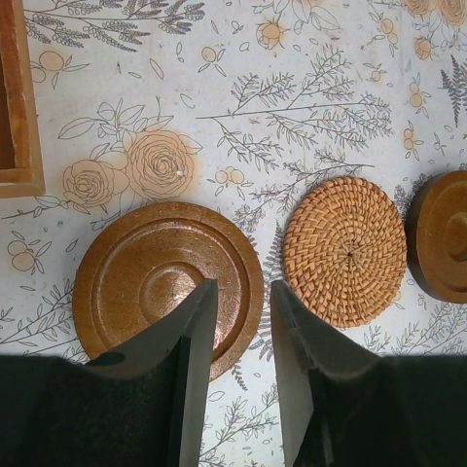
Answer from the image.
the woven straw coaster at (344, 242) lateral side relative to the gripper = right
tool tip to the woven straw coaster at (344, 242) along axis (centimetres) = 8.7
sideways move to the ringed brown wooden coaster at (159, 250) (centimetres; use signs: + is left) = 4.8
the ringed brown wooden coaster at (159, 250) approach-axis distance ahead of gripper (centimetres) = 5.0
